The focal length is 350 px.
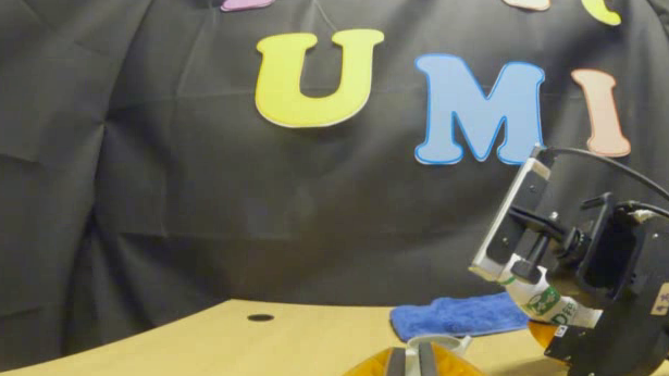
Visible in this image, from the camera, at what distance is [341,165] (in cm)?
83.0

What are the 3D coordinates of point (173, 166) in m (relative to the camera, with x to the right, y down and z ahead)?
(-0.440, -0.066, 0.869)

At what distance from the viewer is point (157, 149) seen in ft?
2.897

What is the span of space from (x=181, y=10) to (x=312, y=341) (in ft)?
4.041

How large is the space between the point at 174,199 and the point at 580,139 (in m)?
1.116

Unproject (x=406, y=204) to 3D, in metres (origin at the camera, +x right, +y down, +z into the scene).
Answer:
(0.168, 0.045, 0.801)

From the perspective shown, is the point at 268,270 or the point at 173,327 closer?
the point at 173,327

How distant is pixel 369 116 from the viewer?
83.8 cm

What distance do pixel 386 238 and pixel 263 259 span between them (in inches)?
12.18

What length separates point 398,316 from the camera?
613mm

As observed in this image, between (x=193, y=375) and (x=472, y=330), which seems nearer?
(x=193, y=375)

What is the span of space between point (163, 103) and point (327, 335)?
828 mm

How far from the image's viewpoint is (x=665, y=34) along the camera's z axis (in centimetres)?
72.9

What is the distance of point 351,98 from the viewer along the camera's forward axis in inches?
33.36

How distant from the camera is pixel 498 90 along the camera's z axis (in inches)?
32.21

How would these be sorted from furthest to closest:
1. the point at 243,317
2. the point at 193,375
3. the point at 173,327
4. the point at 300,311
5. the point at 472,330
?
the point at 300,311 → the point at 243,317 → the point at 173,327 → the point at 472,330 → the point at 193,375

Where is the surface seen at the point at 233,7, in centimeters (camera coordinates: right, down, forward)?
(-36.9, -67.4, 97.8)

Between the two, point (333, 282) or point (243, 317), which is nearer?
point (243, 317)

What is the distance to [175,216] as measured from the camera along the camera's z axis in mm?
848

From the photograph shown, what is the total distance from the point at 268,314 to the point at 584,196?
871 mm

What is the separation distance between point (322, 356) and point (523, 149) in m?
0.721

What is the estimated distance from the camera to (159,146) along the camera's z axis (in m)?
0.884

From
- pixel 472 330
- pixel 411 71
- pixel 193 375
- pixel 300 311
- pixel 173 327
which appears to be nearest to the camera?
pixel 193 375
